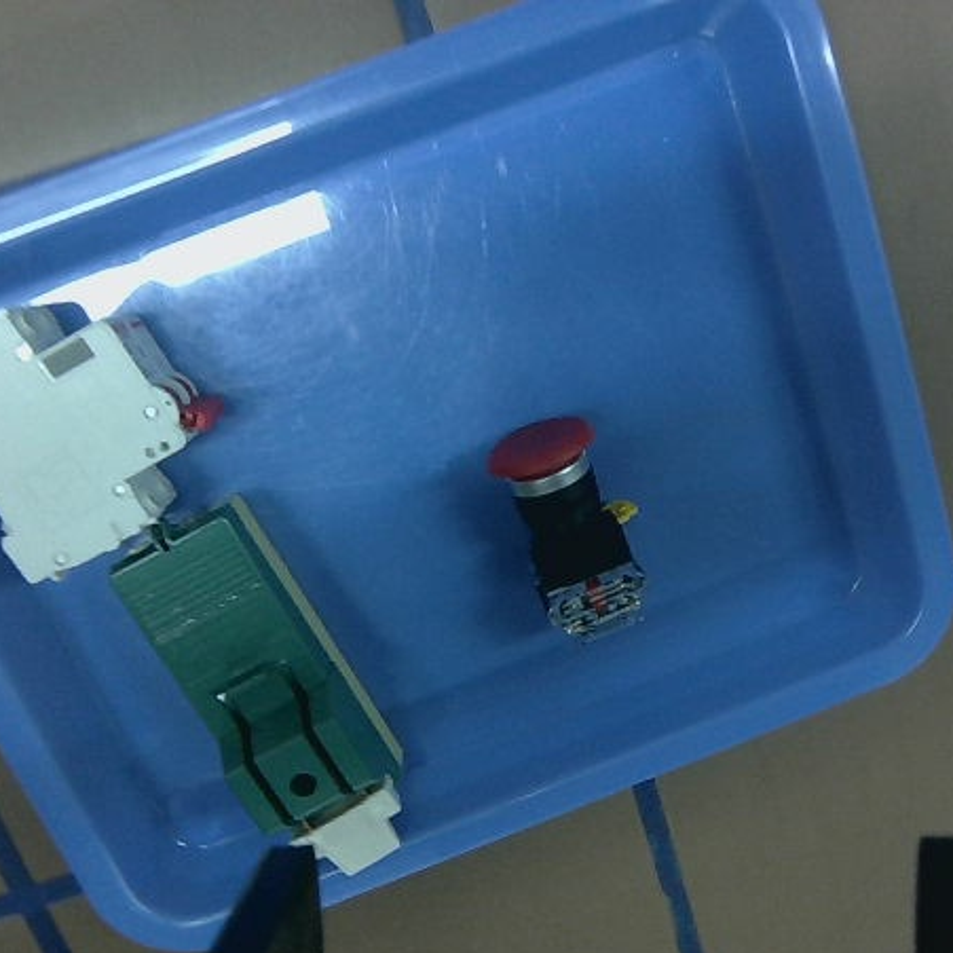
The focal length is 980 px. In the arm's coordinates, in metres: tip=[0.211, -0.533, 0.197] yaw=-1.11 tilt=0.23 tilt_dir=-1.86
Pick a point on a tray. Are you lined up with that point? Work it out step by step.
Tray: pixel (558, 210)
Spot straight below the gripper: (472, 519)
Error right in the picture ~ 0.035 m
Error up in the picture ~ 0.108 m
Picture right, in the arm's axes = (cos(yaw), sin(yaw)) = (cos(-1.11), sin(-1.11)) = (0.445, -0.896)
Picture up, in the arm's axes = (-sin(yaw), cos(yaw)) = (0.896, 0.445)
Move = error right * picture right + error up * picture up = 0.035 * (0.445, -0.896) + 0.108 * (0.896, 0.445) = (0.112, 0.017) m
New position = tip + move = (0.211, -0.533) + (0.112, 0.017) = (0.323, -0.516) m
Distance to move = sqrt(0.112**2 + 0.017**2) = 0.113 m
Lined up (within 0.02 m)? 0.113 >= 0.02, so no
